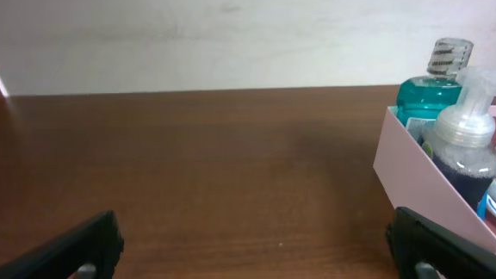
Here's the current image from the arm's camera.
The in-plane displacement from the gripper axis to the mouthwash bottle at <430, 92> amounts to 7.1 inches right and 1.0 inches down.
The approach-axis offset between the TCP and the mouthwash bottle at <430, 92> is 8.0 inches.
